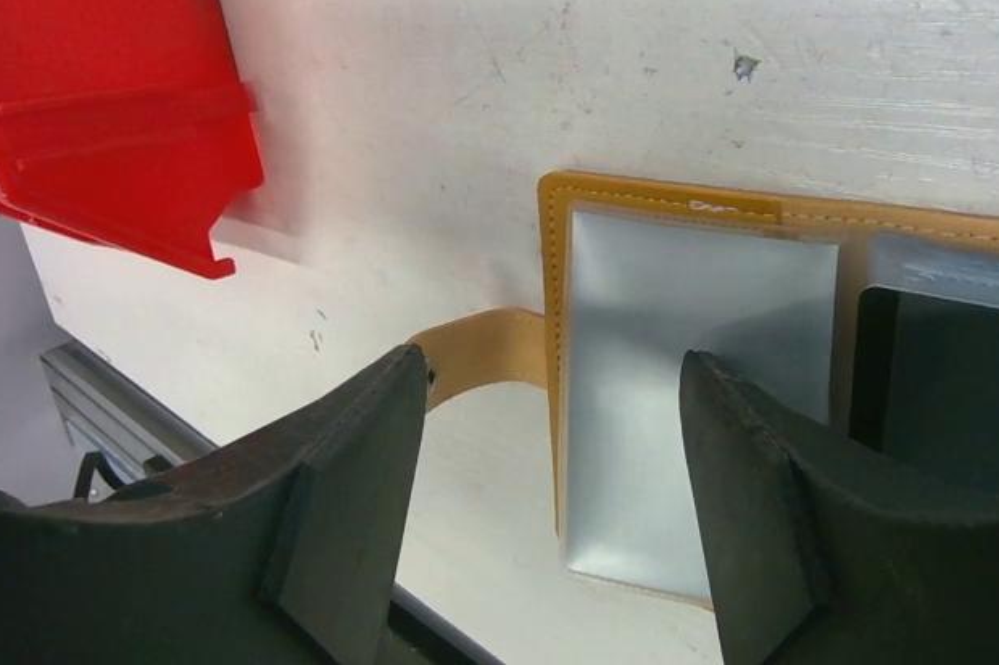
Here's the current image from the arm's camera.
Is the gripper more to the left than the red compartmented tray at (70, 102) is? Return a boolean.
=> False
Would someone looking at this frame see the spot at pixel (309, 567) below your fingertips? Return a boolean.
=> True
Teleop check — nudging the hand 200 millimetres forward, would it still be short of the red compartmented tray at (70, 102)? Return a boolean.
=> False
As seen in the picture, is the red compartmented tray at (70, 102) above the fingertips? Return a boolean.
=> True
